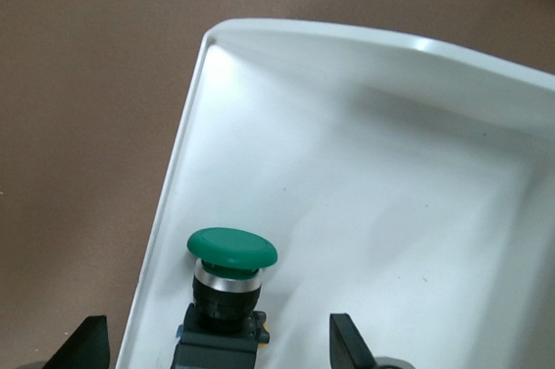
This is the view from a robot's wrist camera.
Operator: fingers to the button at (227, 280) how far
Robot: 2.7 cm.
